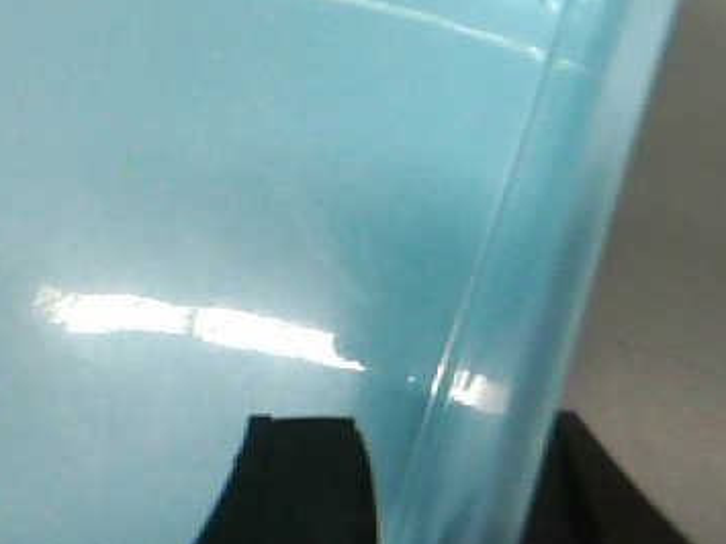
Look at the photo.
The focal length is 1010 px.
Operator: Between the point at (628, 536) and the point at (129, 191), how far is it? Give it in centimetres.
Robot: My estimate is 12.0 centimetres.
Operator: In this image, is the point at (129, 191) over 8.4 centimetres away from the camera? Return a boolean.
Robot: true
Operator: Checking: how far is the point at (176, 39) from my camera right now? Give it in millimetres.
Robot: Estimated at 190 millimetres.
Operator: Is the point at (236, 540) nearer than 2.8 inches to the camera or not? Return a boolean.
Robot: false
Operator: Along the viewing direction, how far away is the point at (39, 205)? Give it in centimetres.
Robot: It's 18.3 centimetres away.
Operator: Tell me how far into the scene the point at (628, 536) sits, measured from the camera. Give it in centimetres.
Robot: Close to 8.7 centimetres.
